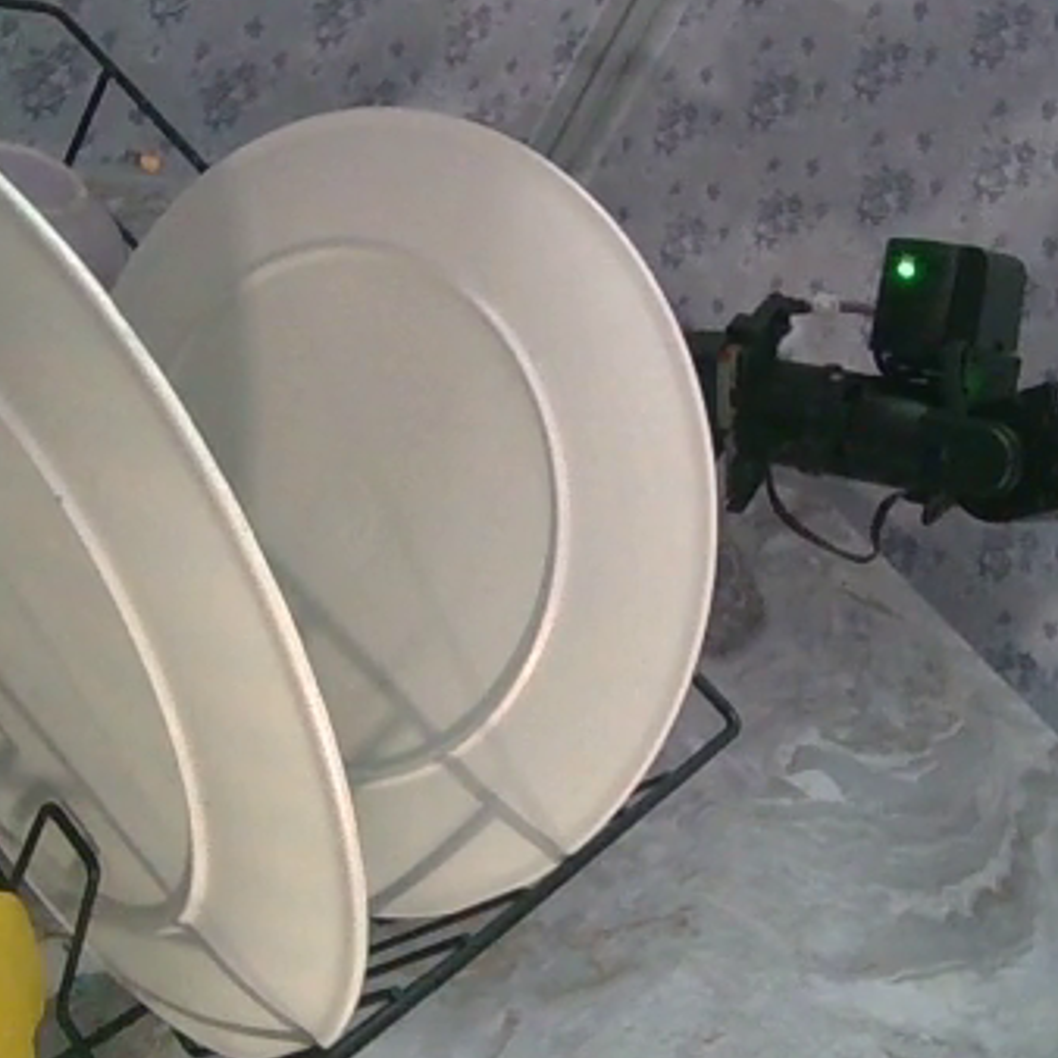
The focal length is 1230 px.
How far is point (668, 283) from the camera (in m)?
0.991
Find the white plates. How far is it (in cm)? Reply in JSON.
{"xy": [446, 486], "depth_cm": 35.8}
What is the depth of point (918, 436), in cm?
59.8
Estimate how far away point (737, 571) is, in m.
0.724
